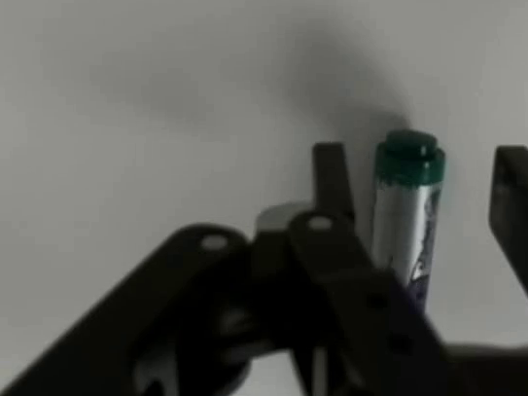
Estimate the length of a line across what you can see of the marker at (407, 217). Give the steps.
Real span ≈ 1.7 cm
Edges: (373, 214), (436, 220)
Span in the image = √((436 − 373)² + (220 − 214)²) = 63 px
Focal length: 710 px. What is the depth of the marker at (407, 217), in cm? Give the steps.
Distance from the camera = focal length × real span ÷ span in the image = 710 × 1.7 ÷ 63 = 19.2 cm
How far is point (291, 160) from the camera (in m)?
0.208
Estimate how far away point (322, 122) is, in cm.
20.6
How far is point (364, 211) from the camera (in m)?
0.214
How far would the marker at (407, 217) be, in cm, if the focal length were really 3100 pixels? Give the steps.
Distance from the camera = focal length × real span ÷ span in the image = 3100 × 1.7 ÷ 63 = 83.7 cm
